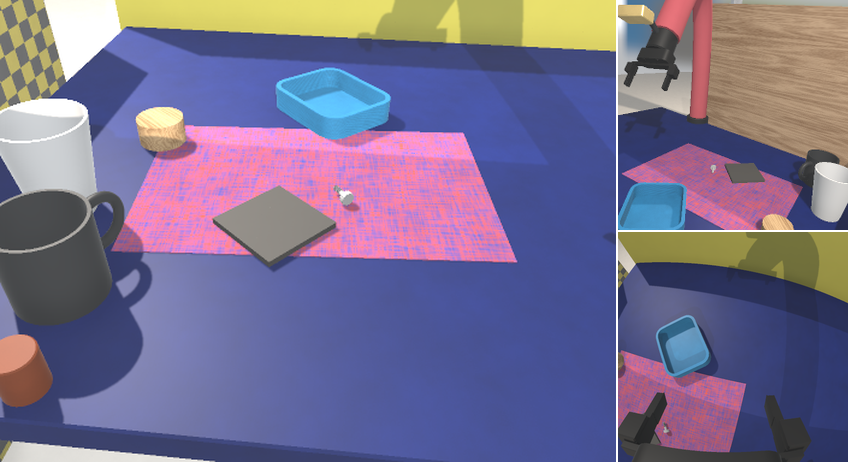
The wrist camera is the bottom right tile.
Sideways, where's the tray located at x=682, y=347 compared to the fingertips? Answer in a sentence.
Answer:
Measured left/right from the fingertips, the tray located at x=682, y=347 sits 10.1 cm left.
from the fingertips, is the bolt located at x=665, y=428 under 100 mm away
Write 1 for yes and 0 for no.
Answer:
0
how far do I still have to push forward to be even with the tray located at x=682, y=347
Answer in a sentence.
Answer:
In the gripper's forward direction, the gap from the tips to the tray located at x=682, y=347 measures 24.3 cm.
